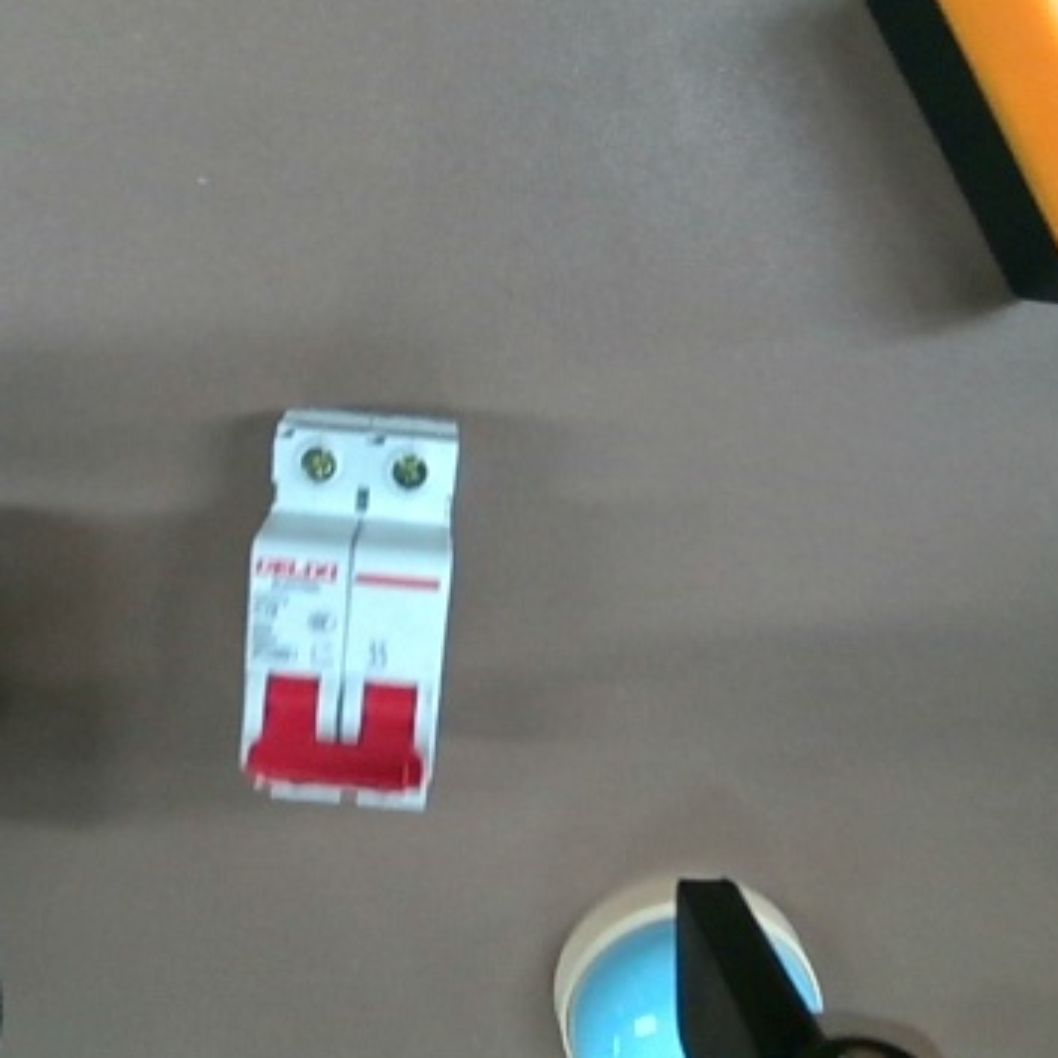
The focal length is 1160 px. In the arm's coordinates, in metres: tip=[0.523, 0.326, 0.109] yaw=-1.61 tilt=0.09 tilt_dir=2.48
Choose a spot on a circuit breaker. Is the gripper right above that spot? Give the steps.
Circuit breaker: at (344, 612)
Going straight down, the gripper lands at: (362, 770)
Offset right in the picture ≈ -0.003 m
Offset up in the picture ≈ 0.028 m
Picture right, in the arm's axes = (cos(yaw), sin(yaw)) = (cos(-1.61), sin(-1.61)) = (-0.039, -0.999)
Picture up, in the arm's axes = (-sin(yaw), cos(yaw)) = (0.999, -0.039)
Move = offset right × picture right + offset up × picture up = -0.003 × (-0.039, -0.999) + 0.028 × (0.999, -0.039) = (0.028, 0.002) m
Goal = tip + move = (0.523, 0.326) + (0.028, 0.002) = (0.551, 0.328) m
Distance to move = √(0.028² + 0.002²) = 0.028 m
Lined up (within 0.02 m)? 0.028 ≥ 0.02, so no
